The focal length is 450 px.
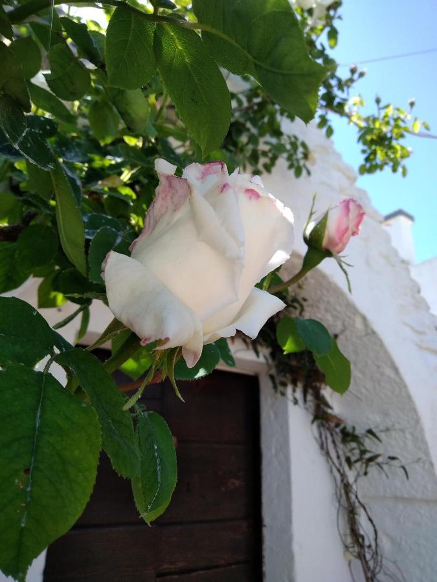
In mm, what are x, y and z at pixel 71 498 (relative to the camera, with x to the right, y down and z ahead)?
(-67, 95, 204)

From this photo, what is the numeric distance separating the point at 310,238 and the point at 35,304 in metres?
0.72

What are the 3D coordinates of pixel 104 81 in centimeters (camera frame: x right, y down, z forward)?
(-13, -24, 50)

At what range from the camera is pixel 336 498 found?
1.60 m

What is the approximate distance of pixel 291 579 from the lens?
4.45ft

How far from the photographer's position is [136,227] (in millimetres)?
750

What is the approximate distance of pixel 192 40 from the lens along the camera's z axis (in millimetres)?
329

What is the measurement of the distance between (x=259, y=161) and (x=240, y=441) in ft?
3.36

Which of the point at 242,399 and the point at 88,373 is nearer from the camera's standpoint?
the point at 88,373

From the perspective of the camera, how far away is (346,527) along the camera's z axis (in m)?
1.58

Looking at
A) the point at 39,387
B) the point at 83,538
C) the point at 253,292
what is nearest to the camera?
the point at 39,387

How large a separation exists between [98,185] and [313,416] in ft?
4.03

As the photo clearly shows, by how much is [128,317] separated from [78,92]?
42cm

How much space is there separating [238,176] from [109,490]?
118cm

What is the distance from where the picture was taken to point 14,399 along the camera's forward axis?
0.22 m

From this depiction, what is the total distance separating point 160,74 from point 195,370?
28 cm

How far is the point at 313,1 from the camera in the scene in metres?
1.02

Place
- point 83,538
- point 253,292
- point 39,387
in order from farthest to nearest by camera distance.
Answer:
point 83,538 → point 253,292 → point 39,387

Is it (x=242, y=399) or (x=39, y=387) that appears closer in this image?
(x=39, y=387)

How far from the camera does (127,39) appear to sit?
0.35m

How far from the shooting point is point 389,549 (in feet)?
5.07

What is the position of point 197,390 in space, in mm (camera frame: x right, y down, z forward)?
(-75, 347, 1560)

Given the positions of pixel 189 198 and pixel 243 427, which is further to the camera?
pixel 243 427
